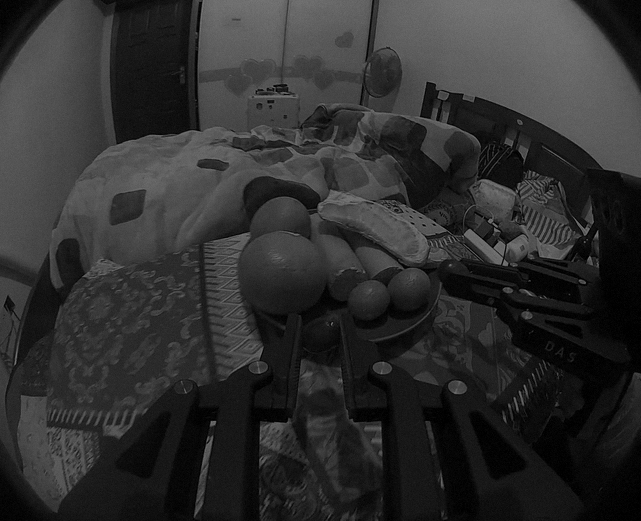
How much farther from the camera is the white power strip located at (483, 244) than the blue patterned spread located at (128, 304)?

39.7 centimetres, approximately.

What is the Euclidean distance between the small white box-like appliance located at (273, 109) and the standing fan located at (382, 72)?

About 82.0 centimetres.

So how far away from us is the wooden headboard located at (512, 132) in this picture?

Estimated at 89.6 centimetres.

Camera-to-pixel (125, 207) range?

38.1 centimetres from the camera.

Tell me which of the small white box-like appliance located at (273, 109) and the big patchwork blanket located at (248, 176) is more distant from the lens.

It's the small white box-like appliance.

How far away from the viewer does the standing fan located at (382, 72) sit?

Looks like 134.4 centimetres.

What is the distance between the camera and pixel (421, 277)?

That's 18.2 centimetres.

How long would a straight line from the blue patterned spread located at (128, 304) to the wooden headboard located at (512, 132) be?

Best guess: 159.2 centimetres.

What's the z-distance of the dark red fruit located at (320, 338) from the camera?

Roughly 12.4 centimetres.

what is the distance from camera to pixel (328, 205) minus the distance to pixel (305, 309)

It's 5.4 centimetres farther away.

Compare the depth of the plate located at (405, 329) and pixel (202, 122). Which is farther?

That's pixel (202, 122).

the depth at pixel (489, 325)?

19.7 centimetres from the camera.

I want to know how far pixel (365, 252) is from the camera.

21.8 centimetres.

